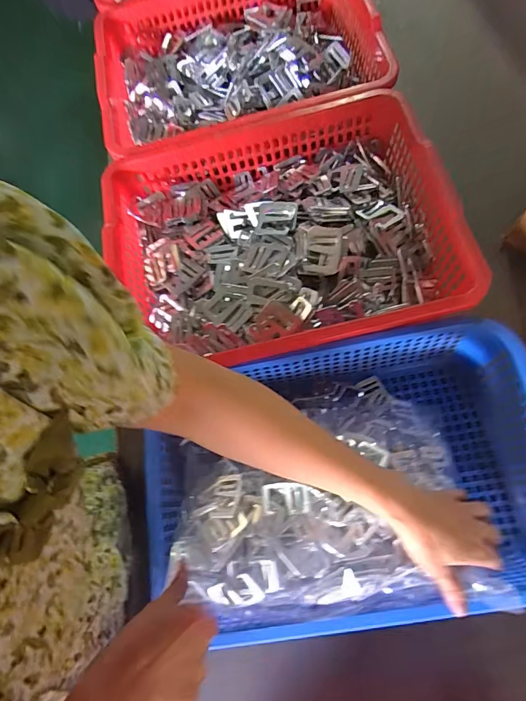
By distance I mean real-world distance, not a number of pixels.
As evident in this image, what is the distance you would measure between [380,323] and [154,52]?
78.4 centimetres

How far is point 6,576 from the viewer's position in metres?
0.22

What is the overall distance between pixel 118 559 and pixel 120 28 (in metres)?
0.94

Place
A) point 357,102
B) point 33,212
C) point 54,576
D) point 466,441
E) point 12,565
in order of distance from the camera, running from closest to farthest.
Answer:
point 33,212
point 12,565
point 54,576
point 466,441
point 357,102

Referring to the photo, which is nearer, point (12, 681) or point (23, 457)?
point (23, 457)

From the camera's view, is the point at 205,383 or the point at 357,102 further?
the point at 357,102

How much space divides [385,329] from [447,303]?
3.13 inches

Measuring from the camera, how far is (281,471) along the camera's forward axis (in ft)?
1.19

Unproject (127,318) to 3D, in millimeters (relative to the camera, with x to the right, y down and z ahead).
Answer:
(-76, -18, 227)

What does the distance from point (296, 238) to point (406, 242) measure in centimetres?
16.9

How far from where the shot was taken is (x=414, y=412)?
0.56 meters

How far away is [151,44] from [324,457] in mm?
918

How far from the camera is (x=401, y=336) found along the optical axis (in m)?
0.51

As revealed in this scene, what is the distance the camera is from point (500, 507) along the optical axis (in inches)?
20.07

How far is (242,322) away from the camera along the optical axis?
0.57 metres

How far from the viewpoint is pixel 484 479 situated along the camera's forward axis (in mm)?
525

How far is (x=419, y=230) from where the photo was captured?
597 mm

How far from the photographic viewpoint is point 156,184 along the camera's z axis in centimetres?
68.2

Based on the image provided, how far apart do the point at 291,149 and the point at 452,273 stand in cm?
34.8

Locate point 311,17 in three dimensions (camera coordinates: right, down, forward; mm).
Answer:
(100, -685, 835)

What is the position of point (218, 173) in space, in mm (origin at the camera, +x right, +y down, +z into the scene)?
(-76, -303, 695)

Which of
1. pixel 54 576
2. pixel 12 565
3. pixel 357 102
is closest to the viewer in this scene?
pixel 12 565

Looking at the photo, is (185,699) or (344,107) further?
(344,107)
